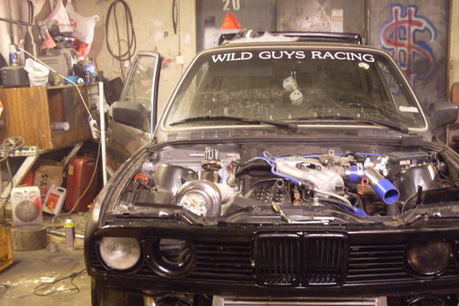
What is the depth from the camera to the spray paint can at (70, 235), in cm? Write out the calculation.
Edges: (68, 218), (70, 249)
True span across the view: about 21.2 cm
Span in the image = sqrt((70 - 68)^2 + (249 - 218)^2) = 31 px
Focal length: about 600 px
Depth = focal length * true span / span in the image = 600 * 21.2 / 31 = 410.3 cm
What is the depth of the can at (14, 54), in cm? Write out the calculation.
Edges: (13, 43), (14, 66)
True span across the view: about 19.5 cm
Span in the image = sqrt((14 - 13)^2 + (66 - 43)^2) = 23 px
Depth = focal length * true span / span in the image = 600 * 19.5 / 23 = 508.7 cm
